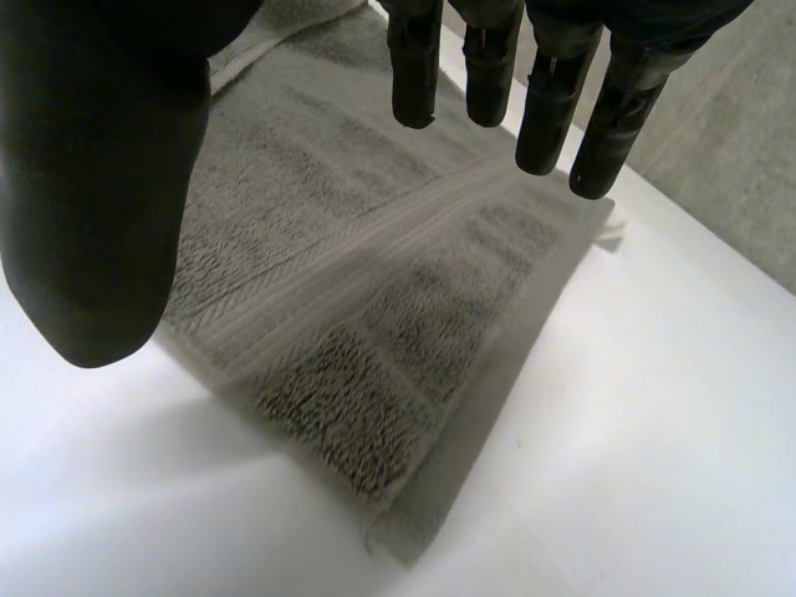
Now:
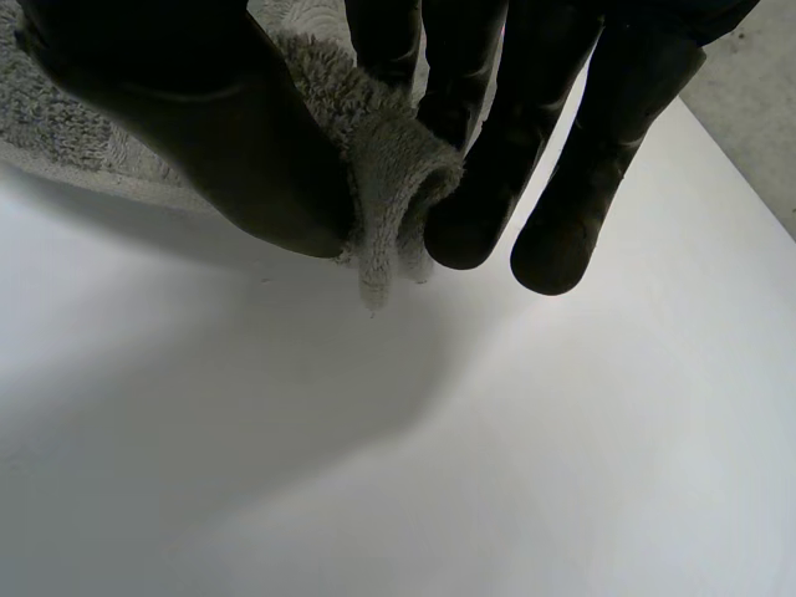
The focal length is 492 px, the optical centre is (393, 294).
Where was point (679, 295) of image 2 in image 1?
out of view
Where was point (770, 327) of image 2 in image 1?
out of view
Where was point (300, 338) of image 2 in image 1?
out of view
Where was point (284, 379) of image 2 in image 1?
out of view
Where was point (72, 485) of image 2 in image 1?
out of view
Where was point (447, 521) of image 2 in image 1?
out of view
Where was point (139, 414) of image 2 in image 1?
out of view
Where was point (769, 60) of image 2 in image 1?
out of view
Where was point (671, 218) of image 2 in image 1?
out of view
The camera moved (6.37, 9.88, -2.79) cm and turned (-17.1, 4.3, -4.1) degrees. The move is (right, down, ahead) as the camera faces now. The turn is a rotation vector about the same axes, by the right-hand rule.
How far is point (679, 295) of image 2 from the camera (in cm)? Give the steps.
In image 1: out of view, so can't triangulate
Depth ≈ 31.1 cm
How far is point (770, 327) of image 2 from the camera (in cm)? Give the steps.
In image 1: out of view, so can't triangulate
Depth ≈ 36.4 cm
